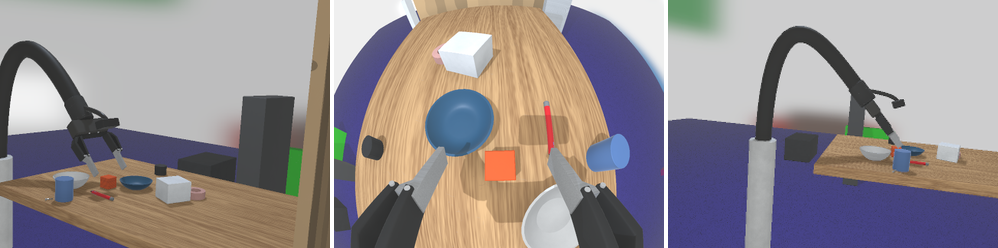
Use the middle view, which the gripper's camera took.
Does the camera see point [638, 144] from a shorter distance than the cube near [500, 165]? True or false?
False
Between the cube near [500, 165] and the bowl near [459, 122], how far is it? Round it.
About 9 cm
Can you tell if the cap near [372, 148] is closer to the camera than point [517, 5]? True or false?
True
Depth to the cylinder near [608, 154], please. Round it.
About 11 cm
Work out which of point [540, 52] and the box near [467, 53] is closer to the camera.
The box near [467, 53]
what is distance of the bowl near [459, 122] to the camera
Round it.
About 18 cm
